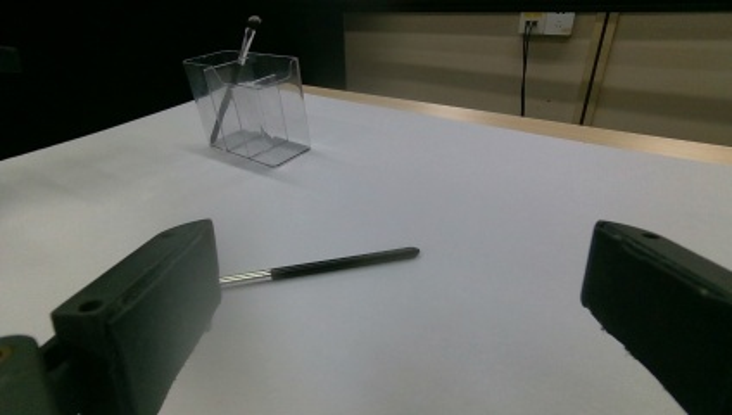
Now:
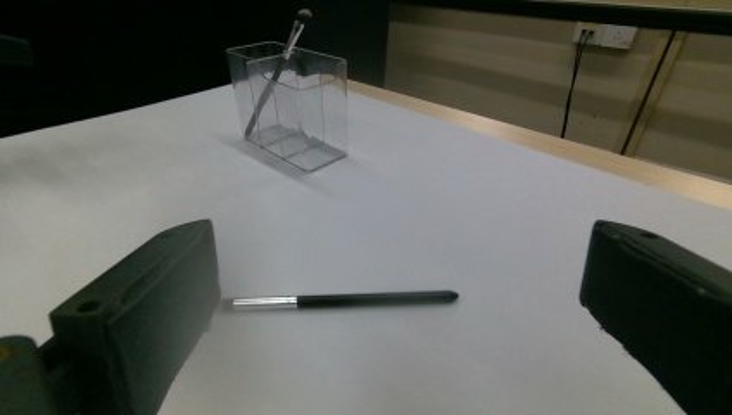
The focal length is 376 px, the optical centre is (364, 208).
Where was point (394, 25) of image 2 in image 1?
[349, 35]
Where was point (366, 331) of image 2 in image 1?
[338, 290]
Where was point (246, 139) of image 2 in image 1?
[211, 145]
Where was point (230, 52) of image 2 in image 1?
[187, 63]
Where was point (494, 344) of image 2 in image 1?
[453, 285]
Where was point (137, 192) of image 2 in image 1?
[109, 203]
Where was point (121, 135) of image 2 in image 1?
[88, 156]
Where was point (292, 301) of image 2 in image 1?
[267, 274]
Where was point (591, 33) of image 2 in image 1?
[534, 24]
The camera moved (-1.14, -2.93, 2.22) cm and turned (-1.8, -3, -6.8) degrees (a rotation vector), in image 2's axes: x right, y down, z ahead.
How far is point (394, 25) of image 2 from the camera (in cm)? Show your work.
Same point in image 1: (349, 35)
Lens distortion: small
Corrected for the turn = (349, 35) rotated by (1.8, 3, 6.8) degrees = (390, 21)
Disparity in x = 390 - 394 = -4 px, too small to triangulate
Estimated depth ≈ 167.4 cm
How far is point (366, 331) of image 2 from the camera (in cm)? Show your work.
Same point in image 1: (338, 290)
Lens distortion: small
Corrected for the turn = (338, 290) rotated by (1.8, 3, 6.8) degrees = (349, 275)
Disparity in y = 275 - 331 = -56 px
Pixels from centre = 275 - 208 = 67 px
Depth = (focal length · move down - pixels from centre · move ahead) / disparity = (376 · (-2.93) - 67 · 2.22) / (-56) = (-1101.68 - 148.74) / (-56) = -1250.42 / (-56) = 22.3 cm
